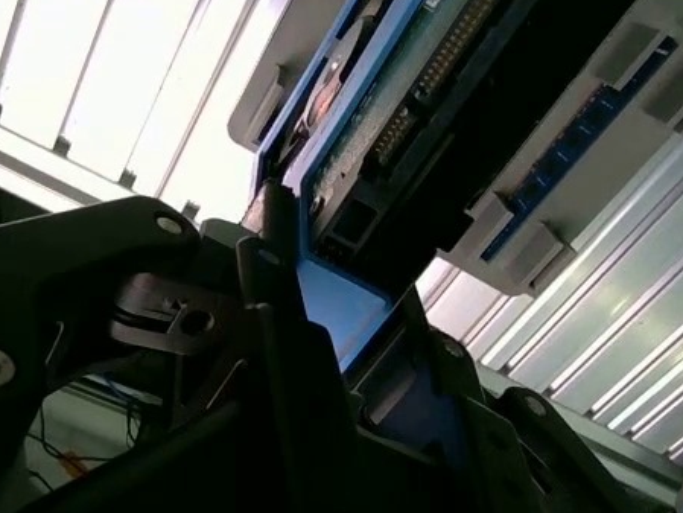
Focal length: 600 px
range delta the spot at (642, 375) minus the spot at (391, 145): 31.0 cm
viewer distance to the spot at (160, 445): 7.1 cm
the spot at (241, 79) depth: 31.9 cm
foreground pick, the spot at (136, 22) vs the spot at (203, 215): the spot at (136, 22)
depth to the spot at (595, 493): 10.4 cm
